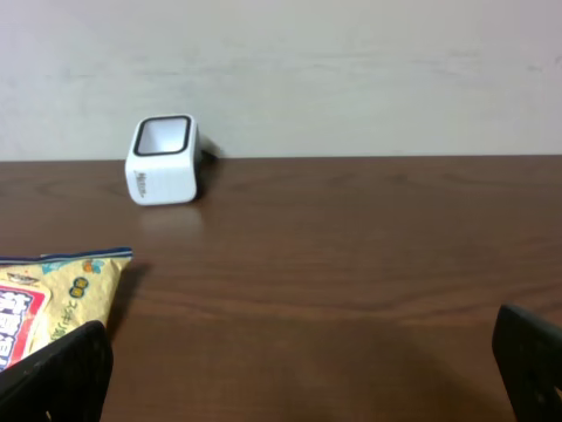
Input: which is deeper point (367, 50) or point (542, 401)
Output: Point (367, 50).
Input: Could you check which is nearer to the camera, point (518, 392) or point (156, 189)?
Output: Point (518, 392).
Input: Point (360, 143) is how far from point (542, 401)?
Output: 0.529 m.
